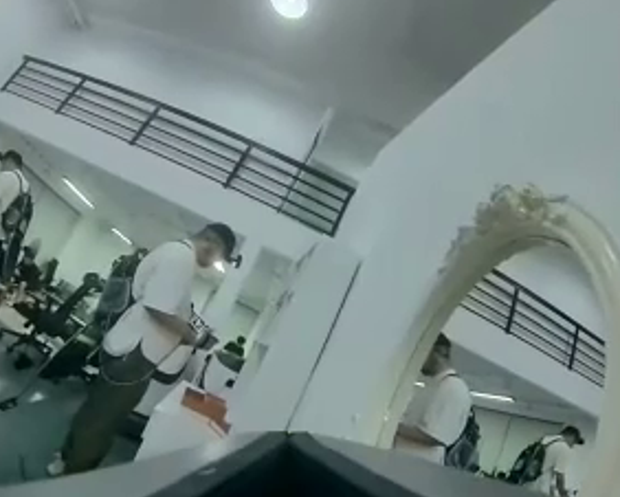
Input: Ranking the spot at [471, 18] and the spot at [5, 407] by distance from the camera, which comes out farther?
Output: The spot at [471, 18]
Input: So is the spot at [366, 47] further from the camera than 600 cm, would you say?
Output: No
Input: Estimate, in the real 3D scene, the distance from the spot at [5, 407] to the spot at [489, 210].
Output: 333 cm
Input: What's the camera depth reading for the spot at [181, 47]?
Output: 504 cm
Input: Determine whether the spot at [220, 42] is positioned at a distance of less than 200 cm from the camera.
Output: No
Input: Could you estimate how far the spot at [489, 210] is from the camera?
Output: 52 cm
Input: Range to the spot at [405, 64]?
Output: 447 cm
